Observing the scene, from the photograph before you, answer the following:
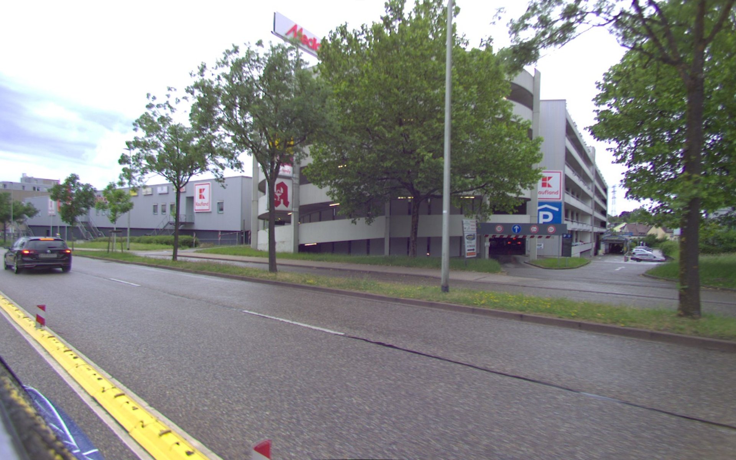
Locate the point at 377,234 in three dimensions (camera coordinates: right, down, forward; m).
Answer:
(1.05, 0.37, 26.82)

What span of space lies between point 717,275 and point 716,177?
12.5ft

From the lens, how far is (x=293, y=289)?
11.8 metres

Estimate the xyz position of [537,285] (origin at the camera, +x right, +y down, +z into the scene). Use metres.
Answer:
(6.02, 1.90, 13.12)

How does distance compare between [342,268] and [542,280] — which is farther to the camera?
[342,268]

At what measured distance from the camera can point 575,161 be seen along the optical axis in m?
49.1

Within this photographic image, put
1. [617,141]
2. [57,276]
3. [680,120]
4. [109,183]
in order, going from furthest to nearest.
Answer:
[109,183] > [617,141] > [57,276] > [680,120]

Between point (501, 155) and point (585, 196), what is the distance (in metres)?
56.4

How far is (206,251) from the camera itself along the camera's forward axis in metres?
32.5

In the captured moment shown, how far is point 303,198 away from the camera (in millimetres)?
28957

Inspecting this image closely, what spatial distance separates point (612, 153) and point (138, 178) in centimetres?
2450

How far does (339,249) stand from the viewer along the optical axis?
32.4 metres

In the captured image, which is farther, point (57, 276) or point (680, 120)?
point (57, 276)

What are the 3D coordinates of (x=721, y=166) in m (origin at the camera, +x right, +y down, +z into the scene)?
(12.02, -2.03, 12.82)

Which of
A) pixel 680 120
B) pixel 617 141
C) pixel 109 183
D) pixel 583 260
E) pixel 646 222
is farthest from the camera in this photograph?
pixel 583 260

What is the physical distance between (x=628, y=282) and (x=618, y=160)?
7.39 meters

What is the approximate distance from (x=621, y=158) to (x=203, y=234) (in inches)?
1991

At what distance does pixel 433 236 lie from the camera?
26843 millimetres

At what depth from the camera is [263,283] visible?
13063mm

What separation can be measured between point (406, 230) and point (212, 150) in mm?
15059

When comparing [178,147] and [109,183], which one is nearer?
[178,147]

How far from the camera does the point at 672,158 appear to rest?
14292 millimetres

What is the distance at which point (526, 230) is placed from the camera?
26.7 metres
